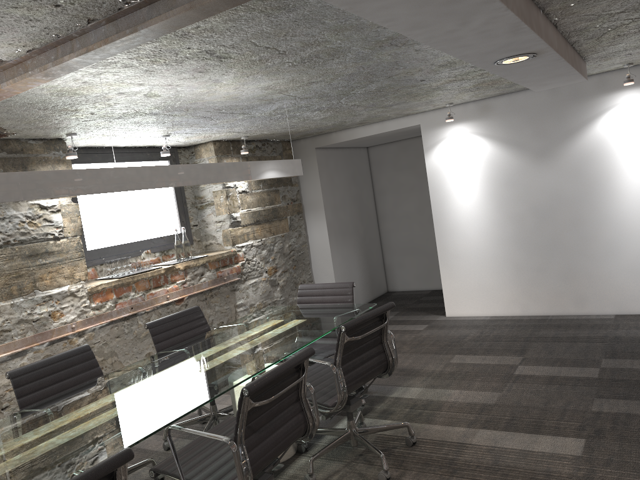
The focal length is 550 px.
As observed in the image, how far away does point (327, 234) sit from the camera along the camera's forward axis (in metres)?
6.47

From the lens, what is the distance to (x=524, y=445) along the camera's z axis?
295 centimetres

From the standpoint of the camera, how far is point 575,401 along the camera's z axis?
3.38 m

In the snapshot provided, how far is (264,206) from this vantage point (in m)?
5.96

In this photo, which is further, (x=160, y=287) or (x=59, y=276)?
(x=160, y=287)

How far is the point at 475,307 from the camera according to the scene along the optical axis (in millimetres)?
5690

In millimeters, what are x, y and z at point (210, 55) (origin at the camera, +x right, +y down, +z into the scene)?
(-480, -806, 2427)

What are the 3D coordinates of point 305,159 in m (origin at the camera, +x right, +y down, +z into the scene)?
(-0.17, -0.95, 6.48)

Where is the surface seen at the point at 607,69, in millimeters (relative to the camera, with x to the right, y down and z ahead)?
(2416, -1430, 4653)

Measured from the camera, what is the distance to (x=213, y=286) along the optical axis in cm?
511

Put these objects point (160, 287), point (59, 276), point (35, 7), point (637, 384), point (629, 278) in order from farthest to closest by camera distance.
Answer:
point (629, 278), point (160, 287), point (59, 276), point (637, 384), point (35, 7)

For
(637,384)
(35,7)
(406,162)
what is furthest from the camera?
(406,162)

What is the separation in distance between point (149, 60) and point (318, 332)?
1.67 meters

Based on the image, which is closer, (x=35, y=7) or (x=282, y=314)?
(x=35, y=7)

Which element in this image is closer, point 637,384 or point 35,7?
point 35,7

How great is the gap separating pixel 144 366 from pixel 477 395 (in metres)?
2.15

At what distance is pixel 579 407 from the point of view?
3.29m

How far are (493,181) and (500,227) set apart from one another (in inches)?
17.8

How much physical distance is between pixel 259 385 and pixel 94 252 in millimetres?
3018

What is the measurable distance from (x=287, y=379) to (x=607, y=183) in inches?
153

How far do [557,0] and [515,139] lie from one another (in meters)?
2.99

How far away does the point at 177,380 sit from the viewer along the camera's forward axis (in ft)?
8.63

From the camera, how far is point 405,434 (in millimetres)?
3290
